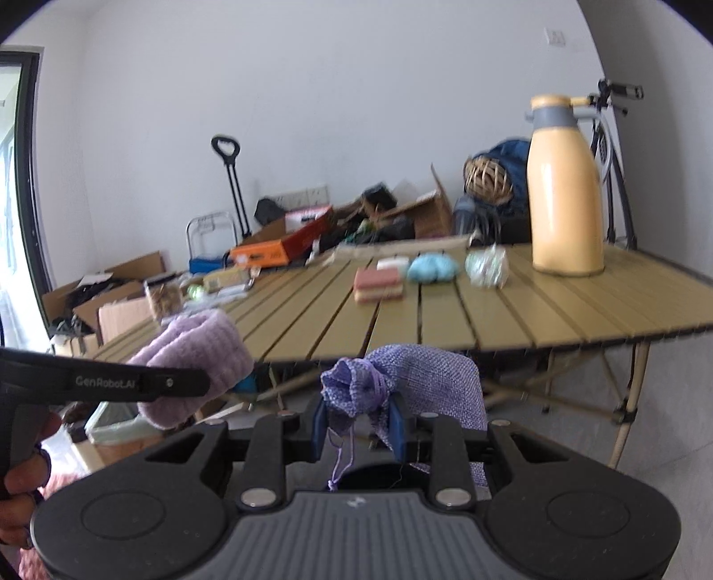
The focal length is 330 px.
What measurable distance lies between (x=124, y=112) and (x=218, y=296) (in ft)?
5.387

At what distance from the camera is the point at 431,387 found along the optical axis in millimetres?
145

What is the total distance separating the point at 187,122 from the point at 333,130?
79.5 cm

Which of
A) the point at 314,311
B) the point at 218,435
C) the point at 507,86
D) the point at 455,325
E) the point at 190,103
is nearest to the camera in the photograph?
the point at 218,435

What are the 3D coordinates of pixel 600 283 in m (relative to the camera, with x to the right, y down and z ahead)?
(0.384, -0.062, 0.424)

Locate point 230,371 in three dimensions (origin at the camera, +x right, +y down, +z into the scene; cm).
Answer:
(-9.5, 3.6, 23.0)

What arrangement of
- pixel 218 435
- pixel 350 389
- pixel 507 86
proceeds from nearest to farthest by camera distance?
1. pixel 218 435
2. pixel 350 389
3. pixel 507 86

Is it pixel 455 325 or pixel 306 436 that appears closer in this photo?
pixel 306 436

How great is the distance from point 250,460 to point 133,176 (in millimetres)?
2050

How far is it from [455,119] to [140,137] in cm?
165.5

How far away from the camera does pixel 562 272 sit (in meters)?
0.484

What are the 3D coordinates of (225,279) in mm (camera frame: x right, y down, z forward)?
(-358, -112, 833)

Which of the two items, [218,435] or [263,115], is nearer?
[218,435]

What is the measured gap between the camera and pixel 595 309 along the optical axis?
34.1 centimetres

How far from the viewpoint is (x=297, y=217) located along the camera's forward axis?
49.06 inches

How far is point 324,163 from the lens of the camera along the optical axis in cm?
131.8

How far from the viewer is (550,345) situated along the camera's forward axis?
29.1cm

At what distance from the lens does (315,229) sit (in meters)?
1.067

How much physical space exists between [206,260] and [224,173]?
17.14 inches

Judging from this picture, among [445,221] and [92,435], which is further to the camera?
[445,221]

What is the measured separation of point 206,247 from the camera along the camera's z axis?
154.0cm

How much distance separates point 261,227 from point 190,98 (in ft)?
2.790

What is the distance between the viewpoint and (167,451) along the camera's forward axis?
0.071 metres
